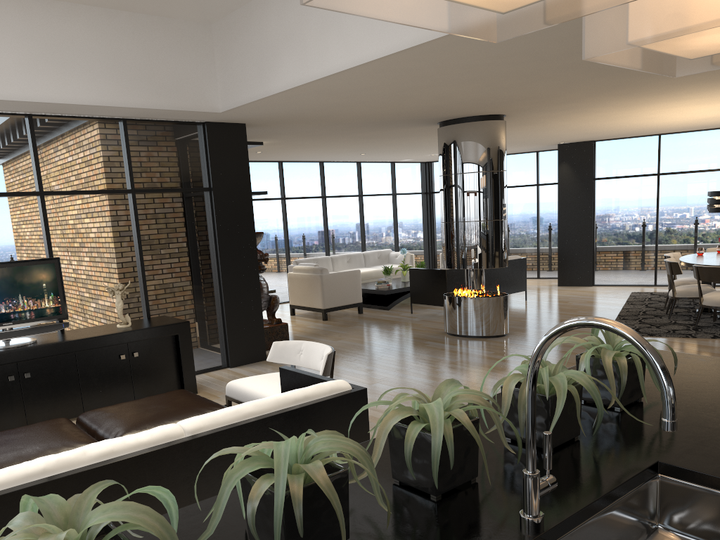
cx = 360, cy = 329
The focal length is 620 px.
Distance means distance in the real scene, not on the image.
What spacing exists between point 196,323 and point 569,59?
14.9 ft

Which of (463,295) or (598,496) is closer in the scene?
(598,496)

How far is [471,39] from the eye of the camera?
13.2ft

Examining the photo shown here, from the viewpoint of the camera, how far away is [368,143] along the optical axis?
9.73m

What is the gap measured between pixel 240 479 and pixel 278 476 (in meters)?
0.11

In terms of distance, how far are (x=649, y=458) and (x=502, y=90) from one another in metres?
5.15

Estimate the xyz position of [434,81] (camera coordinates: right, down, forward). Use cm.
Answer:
(63, -211, 530)

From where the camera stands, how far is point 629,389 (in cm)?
183

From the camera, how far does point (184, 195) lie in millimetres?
6706

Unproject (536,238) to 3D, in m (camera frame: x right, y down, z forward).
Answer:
(3.87, -1.99, 13.63)

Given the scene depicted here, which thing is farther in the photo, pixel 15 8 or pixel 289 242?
pixel 289 242

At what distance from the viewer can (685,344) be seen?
699 centimetres

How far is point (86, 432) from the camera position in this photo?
13.3 ft

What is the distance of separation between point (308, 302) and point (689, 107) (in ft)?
19.8

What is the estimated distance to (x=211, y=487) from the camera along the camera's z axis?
9.24 feet

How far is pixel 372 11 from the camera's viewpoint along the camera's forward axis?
1.17 metres

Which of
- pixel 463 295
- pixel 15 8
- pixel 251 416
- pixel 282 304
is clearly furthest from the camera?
pixel 282 304

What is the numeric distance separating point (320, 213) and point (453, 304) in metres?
5.45

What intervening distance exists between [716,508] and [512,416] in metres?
0.49

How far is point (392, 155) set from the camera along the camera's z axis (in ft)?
40.2

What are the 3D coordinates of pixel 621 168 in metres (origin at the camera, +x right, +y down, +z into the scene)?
(4.85, -2.98, 11.49)

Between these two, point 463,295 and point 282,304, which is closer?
point 463,295

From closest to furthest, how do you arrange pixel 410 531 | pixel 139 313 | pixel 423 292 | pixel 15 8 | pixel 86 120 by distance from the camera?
pixel 410 531 < pixel 15 8 < pixel 86 120 < pixel 139 313 < pixel 423 292
